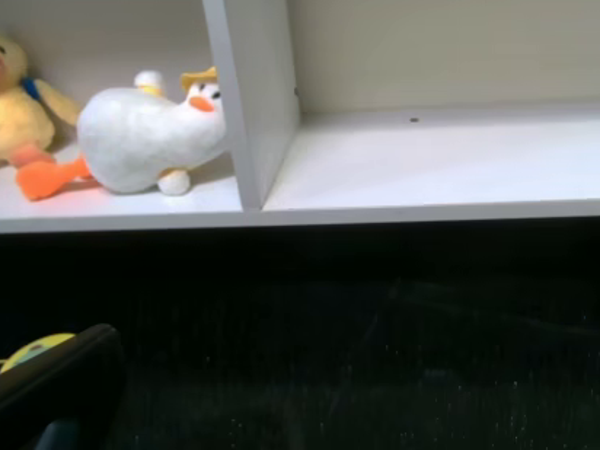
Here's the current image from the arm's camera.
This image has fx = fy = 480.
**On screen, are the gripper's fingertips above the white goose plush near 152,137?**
no

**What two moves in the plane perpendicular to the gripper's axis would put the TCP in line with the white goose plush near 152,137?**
14.3 cm left, then 4.9 cm down

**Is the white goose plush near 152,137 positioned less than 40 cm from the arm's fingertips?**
yes

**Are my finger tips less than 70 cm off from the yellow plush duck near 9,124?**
yes

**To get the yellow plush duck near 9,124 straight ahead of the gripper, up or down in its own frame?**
down

